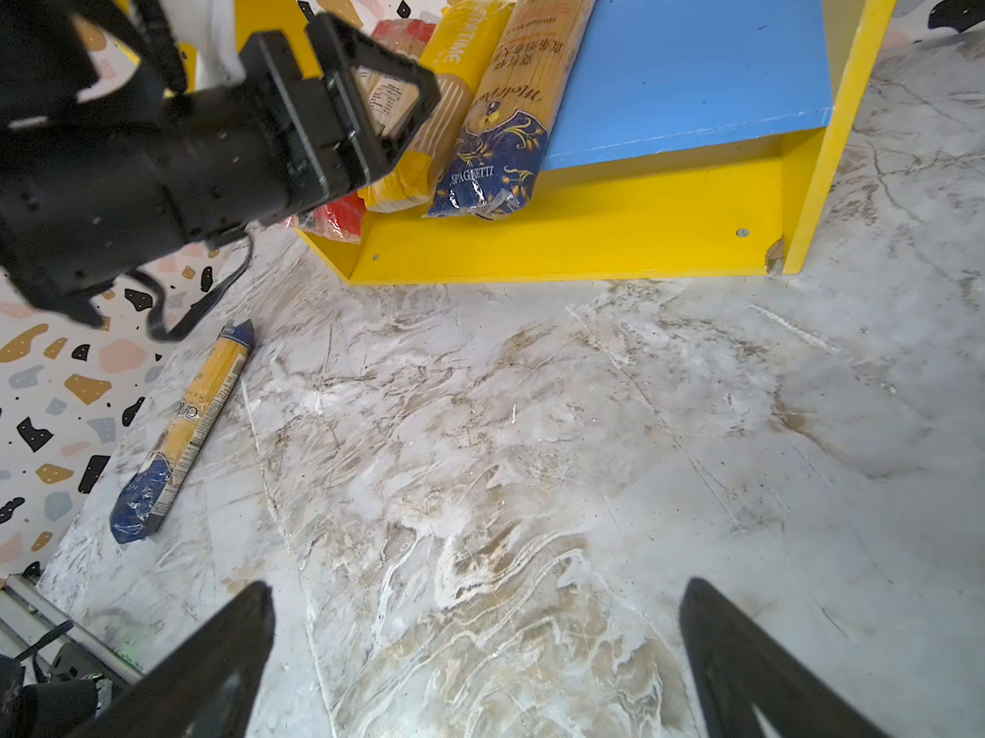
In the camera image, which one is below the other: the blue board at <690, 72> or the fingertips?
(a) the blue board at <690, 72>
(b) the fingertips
b
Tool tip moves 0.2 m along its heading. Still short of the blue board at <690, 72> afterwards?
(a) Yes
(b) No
a
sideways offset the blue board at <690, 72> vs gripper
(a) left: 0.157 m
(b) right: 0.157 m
b
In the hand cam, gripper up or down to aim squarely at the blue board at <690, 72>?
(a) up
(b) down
a
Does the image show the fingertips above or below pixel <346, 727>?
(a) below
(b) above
b
